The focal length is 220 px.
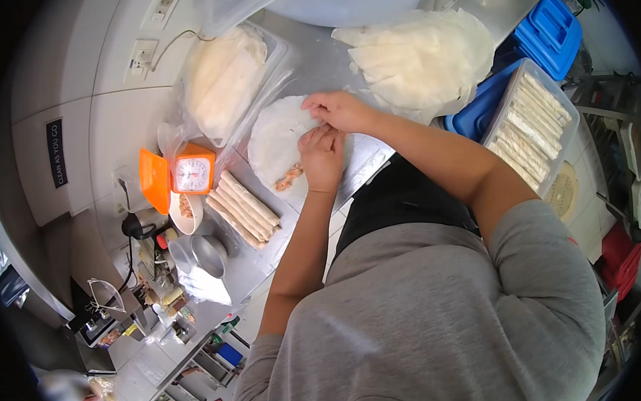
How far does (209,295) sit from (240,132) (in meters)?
0.761

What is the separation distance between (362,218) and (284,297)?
0.646 ft

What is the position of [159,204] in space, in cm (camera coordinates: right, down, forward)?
(-44.4, 0.9, 49.3)

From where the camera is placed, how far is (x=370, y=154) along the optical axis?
1.367 feet

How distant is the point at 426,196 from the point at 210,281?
2.825 ft

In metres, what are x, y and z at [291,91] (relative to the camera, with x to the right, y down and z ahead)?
(-0.062, -0.228, 0.422)

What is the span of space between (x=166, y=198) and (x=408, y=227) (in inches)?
22.20

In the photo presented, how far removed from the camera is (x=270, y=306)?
0.335 metres

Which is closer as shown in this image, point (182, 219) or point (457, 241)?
point (457, 241)

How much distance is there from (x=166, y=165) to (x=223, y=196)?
0.188 meters

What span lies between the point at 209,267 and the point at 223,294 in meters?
0.222

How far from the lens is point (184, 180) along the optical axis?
54.0 centimetres

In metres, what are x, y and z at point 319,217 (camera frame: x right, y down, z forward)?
(-0.003, 0.030, 0.381)

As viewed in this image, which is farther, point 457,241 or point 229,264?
point 229,264

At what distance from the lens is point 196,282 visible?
2.746 ft

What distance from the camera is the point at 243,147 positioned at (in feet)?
1.732

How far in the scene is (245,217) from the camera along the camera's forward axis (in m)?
0.575

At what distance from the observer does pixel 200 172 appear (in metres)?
0.554

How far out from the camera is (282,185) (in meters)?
0.499

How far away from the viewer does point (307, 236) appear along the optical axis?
368 mm
